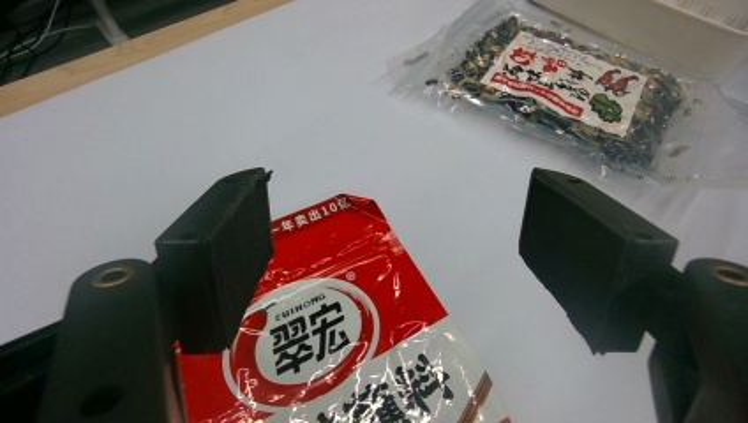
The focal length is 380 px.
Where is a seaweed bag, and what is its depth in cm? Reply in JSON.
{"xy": [584, 94], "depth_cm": 31.5}
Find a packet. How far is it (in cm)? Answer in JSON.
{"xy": [350, 353], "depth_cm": 20.6}
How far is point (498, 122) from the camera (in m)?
0.314
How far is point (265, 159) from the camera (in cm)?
28.6
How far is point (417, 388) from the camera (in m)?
0.197
